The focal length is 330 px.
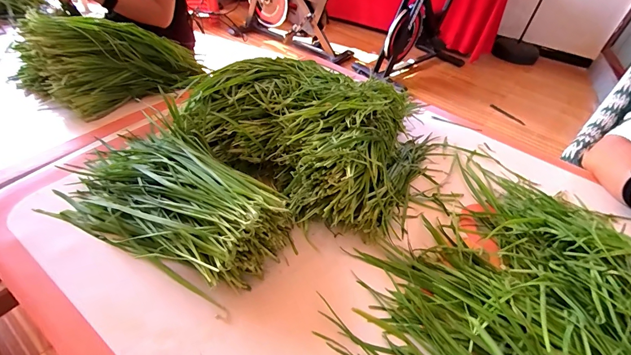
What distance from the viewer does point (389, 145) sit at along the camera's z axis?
564 mm

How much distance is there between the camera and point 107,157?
527mm

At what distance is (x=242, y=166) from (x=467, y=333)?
388 mm

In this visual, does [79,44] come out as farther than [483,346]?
Yes

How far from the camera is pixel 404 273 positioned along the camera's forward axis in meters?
0.442

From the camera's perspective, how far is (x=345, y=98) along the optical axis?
567 millimetres

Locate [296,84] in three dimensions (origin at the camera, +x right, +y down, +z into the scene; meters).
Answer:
(-0.033, -0.161, 0.573)

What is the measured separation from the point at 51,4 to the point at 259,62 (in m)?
0.744

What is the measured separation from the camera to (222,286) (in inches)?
16.16

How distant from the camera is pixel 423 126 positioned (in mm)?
725

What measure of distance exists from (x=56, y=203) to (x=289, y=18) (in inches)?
97.69

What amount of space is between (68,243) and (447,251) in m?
0.501

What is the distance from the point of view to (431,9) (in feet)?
7.927

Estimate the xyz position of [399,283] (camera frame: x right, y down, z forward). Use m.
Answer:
(0.111, 0.139, 0.436)

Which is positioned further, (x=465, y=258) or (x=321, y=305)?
(x=465, y=258)

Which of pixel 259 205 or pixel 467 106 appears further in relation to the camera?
pixel 467 106

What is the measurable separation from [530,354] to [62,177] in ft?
2.140

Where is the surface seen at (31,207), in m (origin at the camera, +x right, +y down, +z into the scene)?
(-0.389, 0.041, 0.454)

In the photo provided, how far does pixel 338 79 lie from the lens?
0.634 metres

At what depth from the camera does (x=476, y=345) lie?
0.381 meters

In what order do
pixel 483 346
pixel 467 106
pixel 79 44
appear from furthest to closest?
1. pixel 467 106
2. pixel 79 44
3. pixel 483 346

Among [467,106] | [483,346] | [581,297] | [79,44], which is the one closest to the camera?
[483,346]

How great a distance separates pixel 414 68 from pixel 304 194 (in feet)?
8.123
